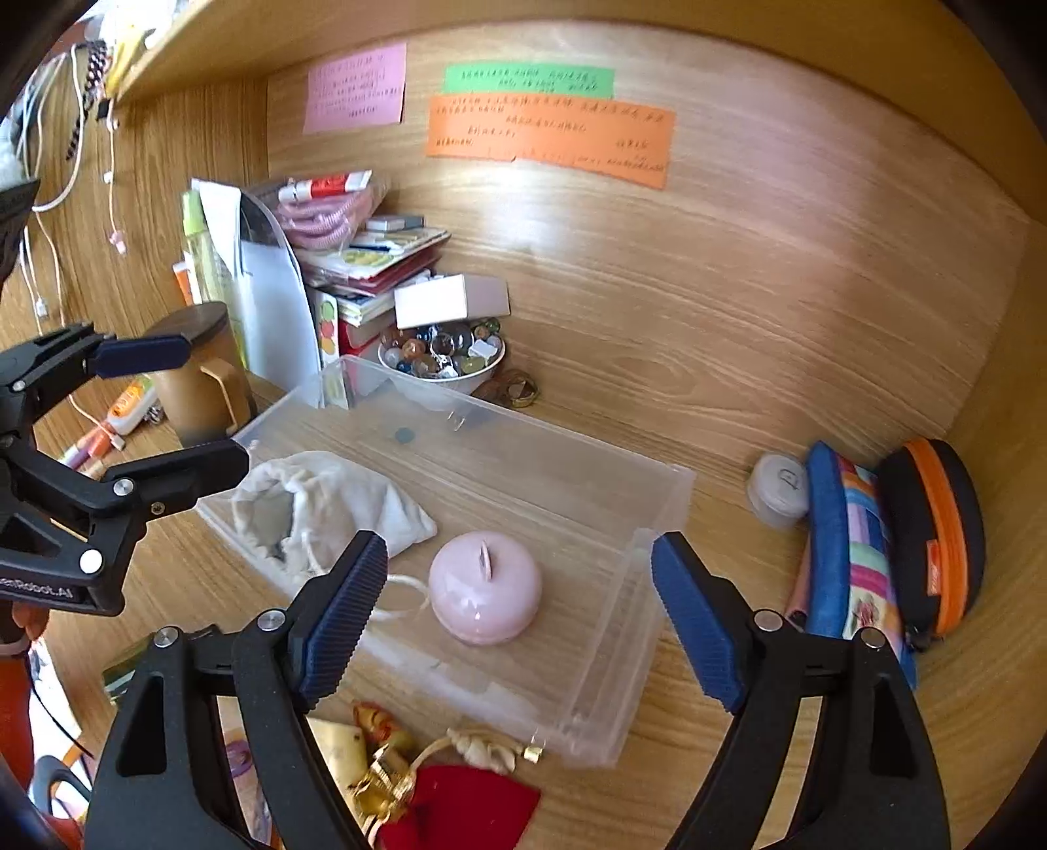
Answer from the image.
In a copy of this image mirrored left-to-right, is the lidded brown mug to the right or left of the pink dome-shaped bank?

right

Starting from the centre of the picture, which direction leads away from the lidded brown mug, left or right?

right

In a horizontally flipped copy of this photo, is the blue pouch seen at (851, 543) to the right or left of the pink dome-shaped bank?

left

Of the blue pouch seen at (851, 543) or the white drawstring pouch seen at (341, 497), which one would someone be wrong to call the one on the right in this photo?

the white drawstring pouch

